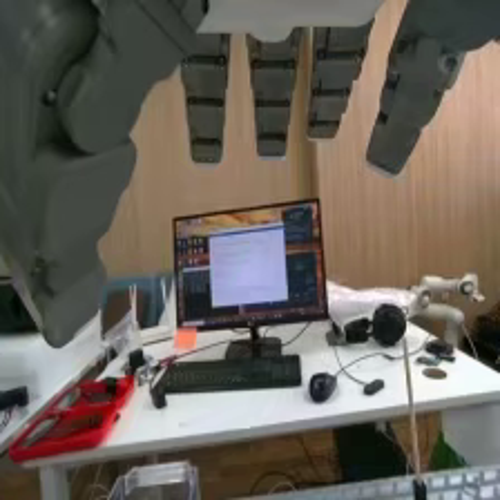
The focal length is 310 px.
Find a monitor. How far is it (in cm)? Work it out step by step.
Position in the image: (246, 268)
Endpoints: (177, 285), (324, 273)
Apparent span = sqrt((324 - 177)^2 + (285 - 273)^2) = 147 px
Actual span ≈ 52.0 cm
Depth = focal length * actual span / apparent span = 310 * 52.0 / 147 = 109.7 cm
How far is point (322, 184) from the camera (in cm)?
253.0
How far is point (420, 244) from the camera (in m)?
2.662
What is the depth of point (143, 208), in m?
2.689
